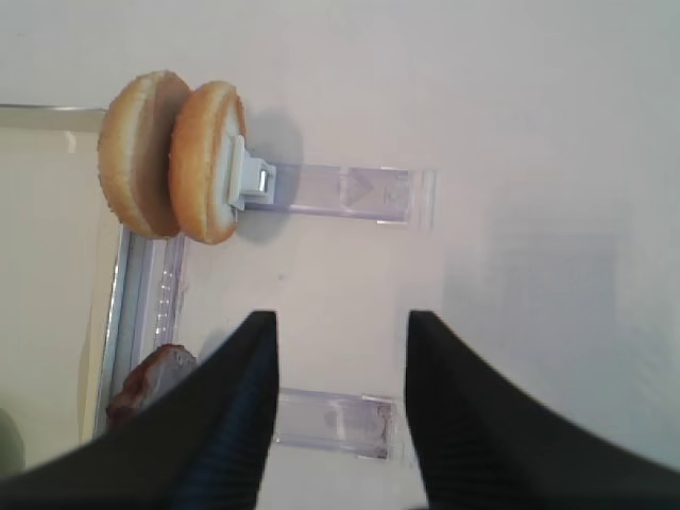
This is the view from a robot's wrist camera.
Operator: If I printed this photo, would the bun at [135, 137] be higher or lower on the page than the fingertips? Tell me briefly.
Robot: The bun at [135, 137] is higher in the photo.
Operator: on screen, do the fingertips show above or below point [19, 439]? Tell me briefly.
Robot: In the image, the fingertips are above point [19, 439].
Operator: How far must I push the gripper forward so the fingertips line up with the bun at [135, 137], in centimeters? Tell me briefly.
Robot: 15.2 centimeters forward.
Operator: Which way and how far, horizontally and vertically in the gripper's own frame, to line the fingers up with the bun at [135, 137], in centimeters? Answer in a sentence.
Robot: Shift 10.0 centimeters to the left and 2.0 centimeters up.
